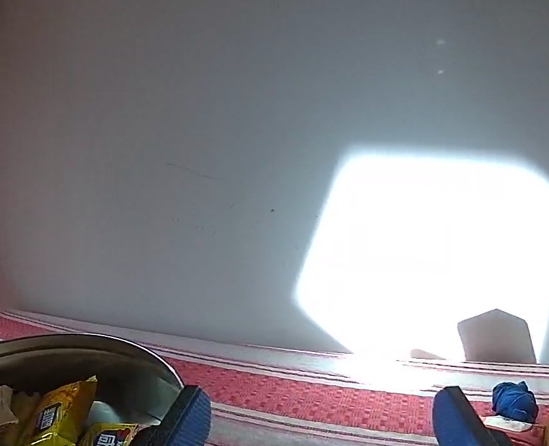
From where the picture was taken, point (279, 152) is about 38 cm away.
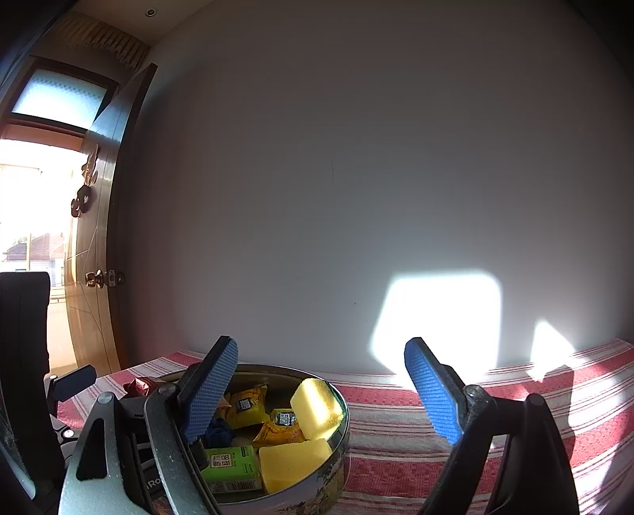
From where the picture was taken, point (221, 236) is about 56 cm away.
